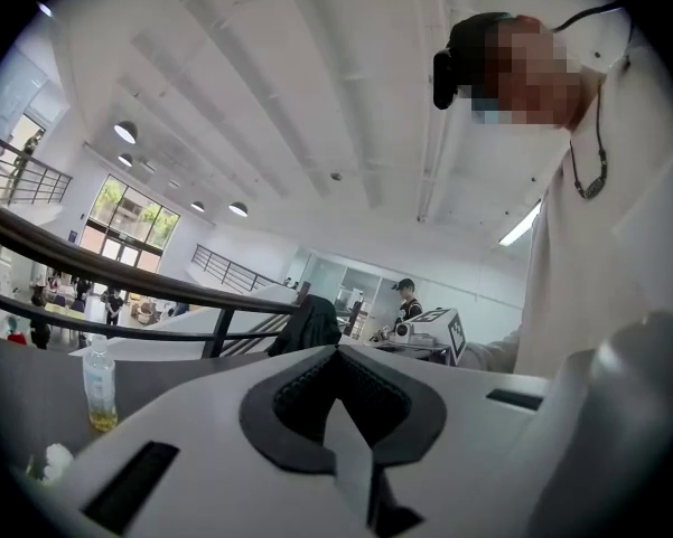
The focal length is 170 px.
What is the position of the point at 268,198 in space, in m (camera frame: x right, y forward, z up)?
(-2.251, 5.081, 2.313)

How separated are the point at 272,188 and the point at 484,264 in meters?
5.507

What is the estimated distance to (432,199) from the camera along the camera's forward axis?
2.685 meters

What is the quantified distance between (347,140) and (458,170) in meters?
1.792

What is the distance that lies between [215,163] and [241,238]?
2501 mm

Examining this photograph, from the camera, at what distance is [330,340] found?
1.243 m

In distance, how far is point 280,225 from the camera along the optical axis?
15.723 ft

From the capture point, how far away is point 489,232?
2.747 meters

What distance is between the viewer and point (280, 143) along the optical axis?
9.670ft

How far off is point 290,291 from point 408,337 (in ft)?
11.631

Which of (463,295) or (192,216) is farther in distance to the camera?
(192,216)

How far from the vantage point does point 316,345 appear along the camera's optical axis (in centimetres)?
106.4

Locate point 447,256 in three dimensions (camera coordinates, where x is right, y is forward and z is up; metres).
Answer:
(2.282, 3.116, 0.239)

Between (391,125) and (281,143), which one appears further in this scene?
(281,143)

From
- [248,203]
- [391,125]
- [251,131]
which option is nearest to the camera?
[391,125]

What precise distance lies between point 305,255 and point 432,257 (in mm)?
3564

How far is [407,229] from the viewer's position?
3547mm

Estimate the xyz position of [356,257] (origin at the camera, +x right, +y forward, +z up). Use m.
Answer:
(0.454, 3.783, 0.252)

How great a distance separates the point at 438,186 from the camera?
7.678ft

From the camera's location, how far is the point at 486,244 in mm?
2880

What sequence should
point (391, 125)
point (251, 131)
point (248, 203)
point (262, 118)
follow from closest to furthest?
1. point (391, 125)
2. point (262, 118)
3. point (251, 131)
4. point (248, 203)

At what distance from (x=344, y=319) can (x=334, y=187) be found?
308.9cm

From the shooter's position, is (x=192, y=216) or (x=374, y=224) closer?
(x=374, y=224)
